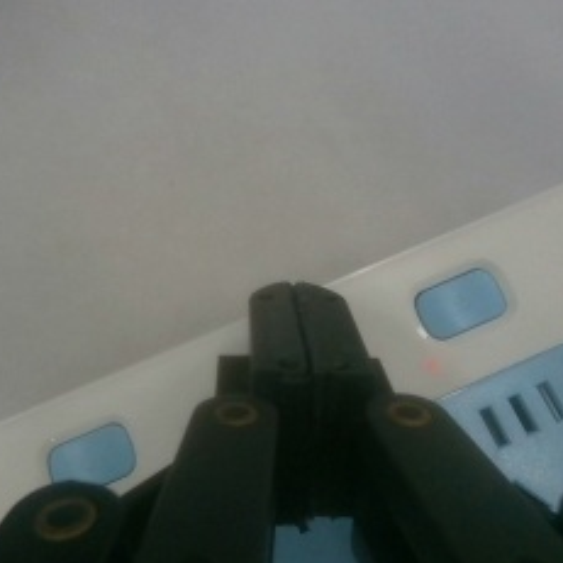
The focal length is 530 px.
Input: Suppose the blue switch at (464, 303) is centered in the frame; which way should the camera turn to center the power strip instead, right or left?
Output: right
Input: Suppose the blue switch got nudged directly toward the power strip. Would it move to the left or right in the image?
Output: right
